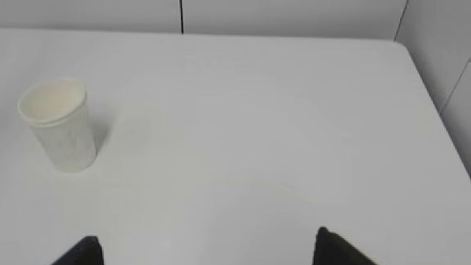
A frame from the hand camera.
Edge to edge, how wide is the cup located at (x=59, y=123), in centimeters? Roughly 6.0 cm
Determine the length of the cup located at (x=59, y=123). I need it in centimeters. Roughly 10.8 cm
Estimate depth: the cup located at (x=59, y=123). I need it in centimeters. Roughly 42.5 cm
